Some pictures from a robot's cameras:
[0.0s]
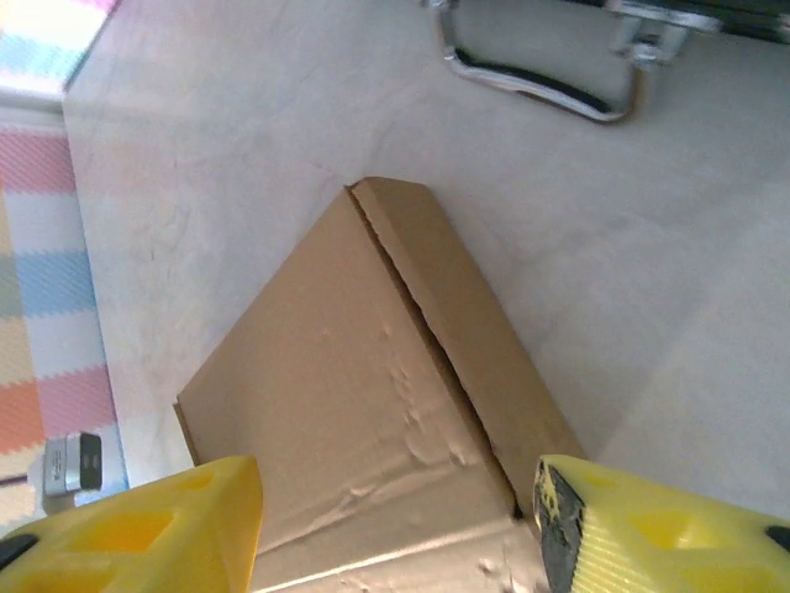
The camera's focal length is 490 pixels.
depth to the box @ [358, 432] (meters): 0.236
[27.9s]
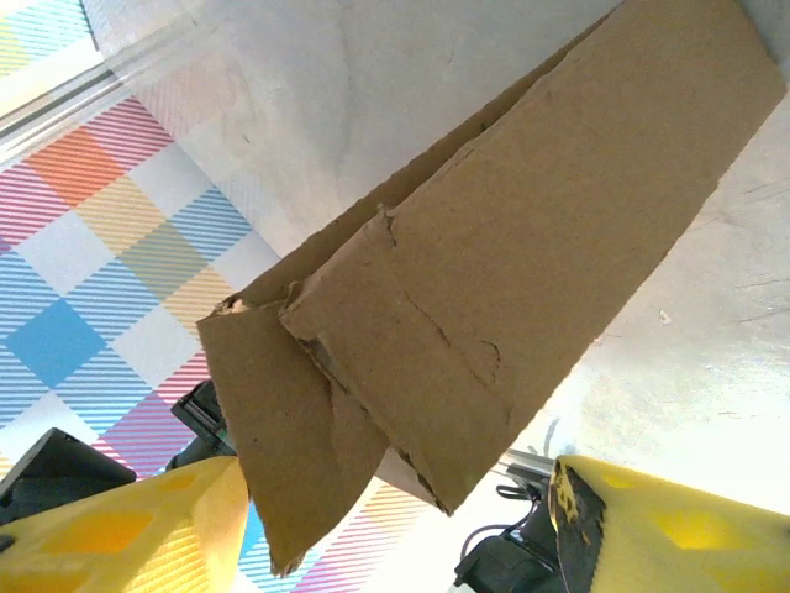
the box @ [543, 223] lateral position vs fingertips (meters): right: 0.032
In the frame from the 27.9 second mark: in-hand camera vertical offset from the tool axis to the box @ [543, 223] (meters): up: 0.040
